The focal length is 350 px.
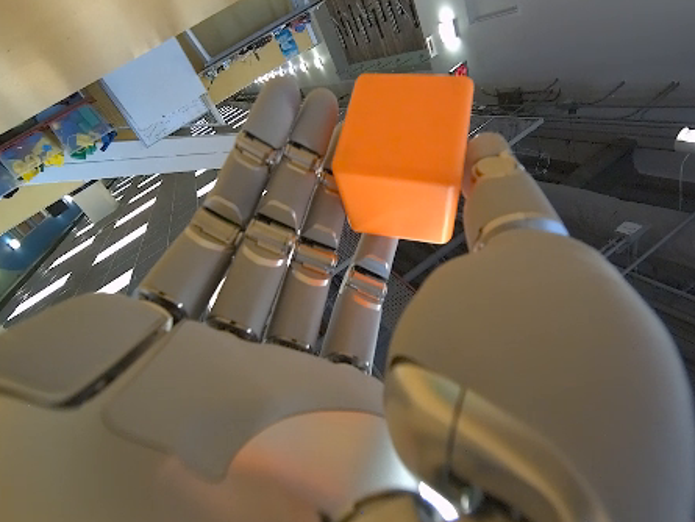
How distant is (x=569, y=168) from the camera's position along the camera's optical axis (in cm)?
452.3

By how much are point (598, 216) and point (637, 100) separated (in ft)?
6.395

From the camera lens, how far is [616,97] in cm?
384.3

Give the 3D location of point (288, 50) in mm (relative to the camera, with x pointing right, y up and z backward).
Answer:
(-819, 2675, -4782)

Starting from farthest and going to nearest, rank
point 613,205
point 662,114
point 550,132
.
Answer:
1. point 550,132
2. point 662,114
3. point 613,205

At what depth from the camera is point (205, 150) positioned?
4560 mm

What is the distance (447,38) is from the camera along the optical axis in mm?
4949

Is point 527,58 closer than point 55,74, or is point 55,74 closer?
point 55,74

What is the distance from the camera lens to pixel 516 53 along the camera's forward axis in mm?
4438

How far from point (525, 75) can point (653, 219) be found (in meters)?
2.866

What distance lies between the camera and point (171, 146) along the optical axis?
174.04 inches

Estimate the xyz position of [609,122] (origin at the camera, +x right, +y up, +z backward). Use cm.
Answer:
(289.9, 141.2, -385.1)

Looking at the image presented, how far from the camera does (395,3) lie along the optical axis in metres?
5.939

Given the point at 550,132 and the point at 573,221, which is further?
the point at 550,132

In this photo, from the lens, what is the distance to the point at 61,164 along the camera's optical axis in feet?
13.837

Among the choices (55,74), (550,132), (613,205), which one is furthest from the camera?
(550,132)

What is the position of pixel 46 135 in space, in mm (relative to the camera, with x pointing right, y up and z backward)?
(-3213, 1237, -3683)

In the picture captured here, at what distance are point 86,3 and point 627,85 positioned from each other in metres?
4.825

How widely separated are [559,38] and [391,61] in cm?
338.5

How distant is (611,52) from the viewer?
3640 mm

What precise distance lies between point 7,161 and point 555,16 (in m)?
6.052

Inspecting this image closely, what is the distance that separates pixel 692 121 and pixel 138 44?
15.042ft
